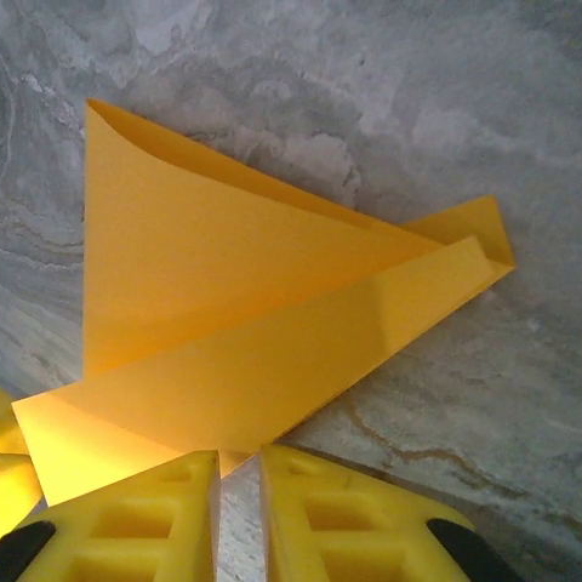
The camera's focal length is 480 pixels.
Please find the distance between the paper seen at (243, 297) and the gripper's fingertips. 34 millimeters
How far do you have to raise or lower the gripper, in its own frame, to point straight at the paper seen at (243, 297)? 33 millimeters up
